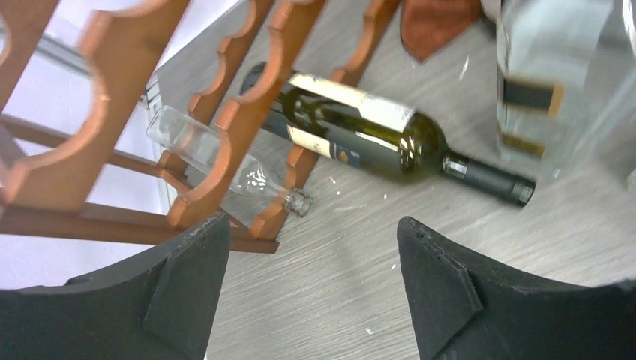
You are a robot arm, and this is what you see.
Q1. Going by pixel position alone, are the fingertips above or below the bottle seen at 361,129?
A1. below

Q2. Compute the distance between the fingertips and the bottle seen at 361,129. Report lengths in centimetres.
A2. 16.3 centimeters

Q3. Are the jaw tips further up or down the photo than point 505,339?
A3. up

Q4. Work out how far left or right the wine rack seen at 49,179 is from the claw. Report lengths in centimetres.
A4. left 15.1 centimeters

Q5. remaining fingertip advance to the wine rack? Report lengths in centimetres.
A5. 3.7 centimeters

